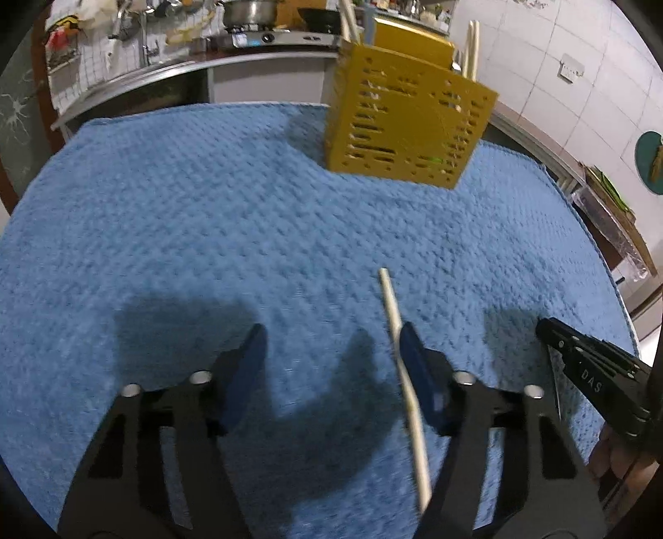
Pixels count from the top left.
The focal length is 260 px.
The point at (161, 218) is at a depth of 0.173 meters.
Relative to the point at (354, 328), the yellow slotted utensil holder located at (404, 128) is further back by 0.056 meters.
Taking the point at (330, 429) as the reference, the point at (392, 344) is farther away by 0.034 meters.
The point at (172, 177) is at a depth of 0.204 meters.
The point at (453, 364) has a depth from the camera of 0.143 meters.
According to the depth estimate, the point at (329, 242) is 0.185 meters from the camera.
